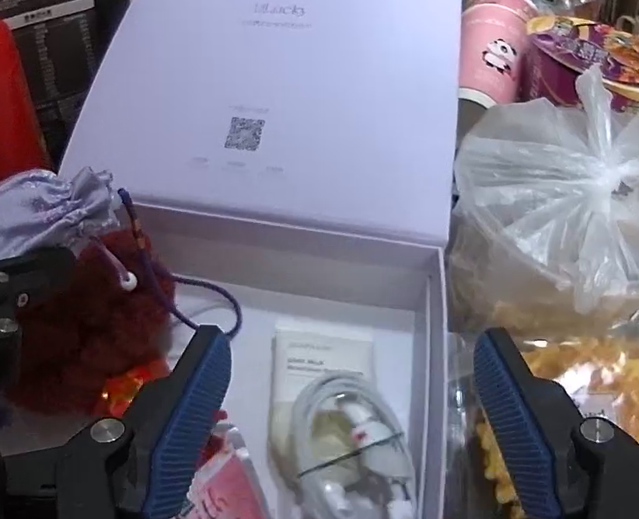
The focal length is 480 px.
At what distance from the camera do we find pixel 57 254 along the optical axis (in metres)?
0.16

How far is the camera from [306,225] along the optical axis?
0.23 metres

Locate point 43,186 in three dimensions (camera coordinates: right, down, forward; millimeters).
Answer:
(-108, -25, 163)

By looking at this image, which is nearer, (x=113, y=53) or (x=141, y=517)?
(x=141, y=517)

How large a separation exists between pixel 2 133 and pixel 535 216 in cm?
28.1

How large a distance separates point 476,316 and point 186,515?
0.540 ft

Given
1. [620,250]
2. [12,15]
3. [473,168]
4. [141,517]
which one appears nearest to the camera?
[141,517]

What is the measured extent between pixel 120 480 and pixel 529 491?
0.07 metres

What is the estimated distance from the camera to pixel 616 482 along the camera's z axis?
62 millimetres

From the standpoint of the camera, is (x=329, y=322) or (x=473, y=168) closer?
(x=473, y=168)

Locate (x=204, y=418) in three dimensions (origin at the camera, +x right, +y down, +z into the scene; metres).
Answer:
(-0.026, 0.036, 0.101)

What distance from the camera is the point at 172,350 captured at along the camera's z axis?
0.805 feet

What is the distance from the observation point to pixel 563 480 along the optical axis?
0.07m

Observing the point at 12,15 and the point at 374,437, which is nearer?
the point at 374,437

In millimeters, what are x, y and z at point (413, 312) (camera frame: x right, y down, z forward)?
(52, 30, 264)

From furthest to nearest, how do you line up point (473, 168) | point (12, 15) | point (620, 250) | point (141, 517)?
1. point (12, 15)
2. point (473, 168)
3. point (620, 250)
4. point (141, 517)

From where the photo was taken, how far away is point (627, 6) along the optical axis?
0.67 metres

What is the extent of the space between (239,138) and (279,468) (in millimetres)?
165

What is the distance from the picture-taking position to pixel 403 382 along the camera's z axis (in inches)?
9.37

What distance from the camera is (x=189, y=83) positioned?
25.5cm

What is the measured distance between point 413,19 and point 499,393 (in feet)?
0.77

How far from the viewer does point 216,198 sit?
23.7 cm

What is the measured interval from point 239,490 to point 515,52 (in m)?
0.38
